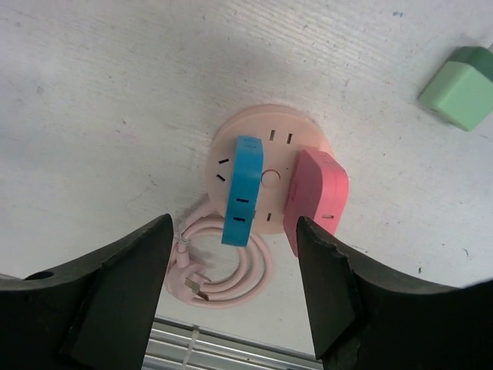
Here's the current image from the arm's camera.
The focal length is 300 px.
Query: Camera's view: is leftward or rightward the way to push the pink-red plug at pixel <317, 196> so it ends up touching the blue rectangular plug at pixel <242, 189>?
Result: leftward
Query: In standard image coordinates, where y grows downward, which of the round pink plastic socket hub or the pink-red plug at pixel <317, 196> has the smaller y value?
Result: the round pink plastic socket hub
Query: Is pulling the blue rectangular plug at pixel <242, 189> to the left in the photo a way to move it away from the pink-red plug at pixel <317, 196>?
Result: yes
